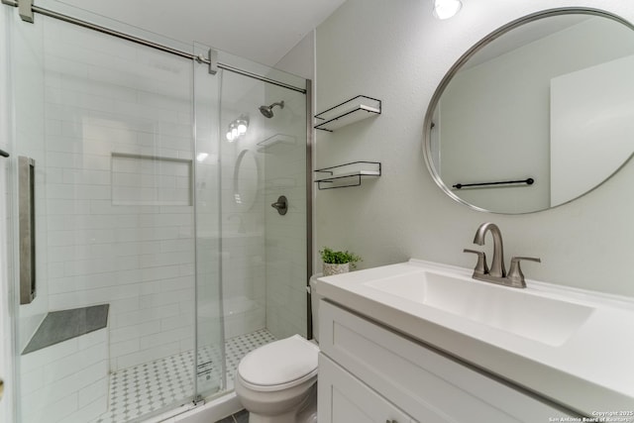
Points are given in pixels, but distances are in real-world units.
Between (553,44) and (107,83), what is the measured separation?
2.44 m

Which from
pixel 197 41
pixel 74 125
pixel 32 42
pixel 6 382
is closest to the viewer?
pixel 6 382

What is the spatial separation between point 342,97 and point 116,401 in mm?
2293

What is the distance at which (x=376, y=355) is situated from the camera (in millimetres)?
716

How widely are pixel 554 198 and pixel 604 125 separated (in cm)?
24

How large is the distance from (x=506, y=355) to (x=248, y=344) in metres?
1.93

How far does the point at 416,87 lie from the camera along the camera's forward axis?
1229 mm

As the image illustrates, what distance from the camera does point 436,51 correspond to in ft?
3.77

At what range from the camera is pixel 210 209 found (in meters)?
1.68

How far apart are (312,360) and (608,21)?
5.45ft

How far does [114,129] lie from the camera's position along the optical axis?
1.84 m

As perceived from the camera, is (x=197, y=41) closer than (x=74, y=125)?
No

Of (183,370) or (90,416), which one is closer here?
(90,416)

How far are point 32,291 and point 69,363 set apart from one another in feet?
1.74

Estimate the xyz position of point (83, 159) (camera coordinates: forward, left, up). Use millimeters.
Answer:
(1743, 1553, 343)

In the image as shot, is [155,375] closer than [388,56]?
No

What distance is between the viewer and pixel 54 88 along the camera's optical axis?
1.59 meters

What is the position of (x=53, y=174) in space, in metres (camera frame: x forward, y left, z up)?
(1.60, 1.61, 0.22)

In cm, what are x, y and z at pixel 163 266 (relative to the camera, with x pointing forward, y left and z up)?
(204, 119, -43)

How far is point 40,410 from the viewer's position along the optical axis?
122cm

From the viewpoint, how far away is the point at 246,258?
1.98 metres

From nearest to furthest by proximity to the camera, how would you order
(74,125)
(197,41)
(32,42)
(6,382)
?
(6,382), (32,42), (74,125), (197,41)

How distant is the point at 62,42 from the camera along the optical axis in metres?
1.57
